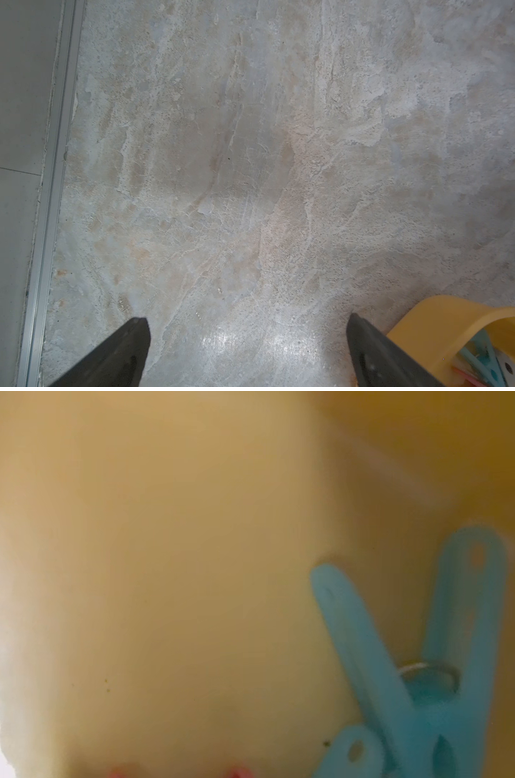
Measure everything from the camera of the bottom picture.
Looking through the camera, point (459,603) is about 111 millimeters away.
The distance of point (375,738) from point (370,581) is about 29 millimeters.
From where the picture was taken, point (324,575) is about 105 millimeters away.
